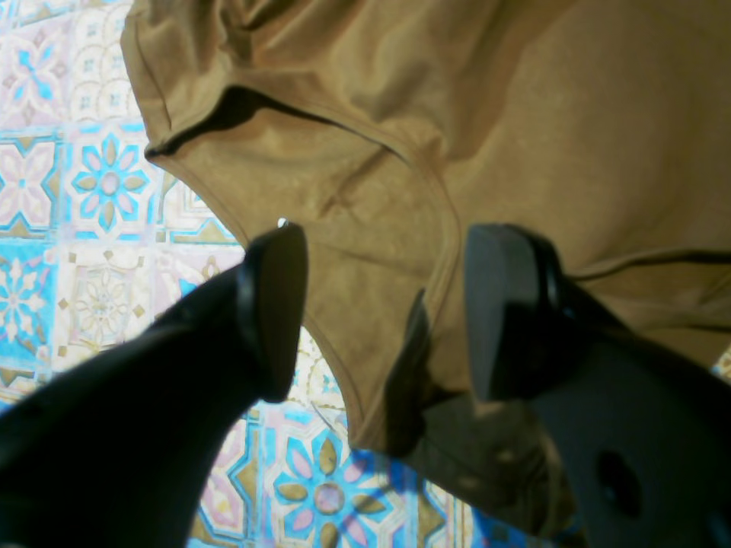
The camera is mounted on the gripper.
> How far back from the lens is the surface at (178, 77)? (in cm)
29
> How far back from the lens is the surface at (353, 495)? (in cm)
22
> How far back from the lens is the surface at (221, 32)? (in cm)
27
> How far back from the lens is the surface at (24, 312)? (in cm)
33
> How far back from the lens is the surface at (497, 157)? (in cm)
21
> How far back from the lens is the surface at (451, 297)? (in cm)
21
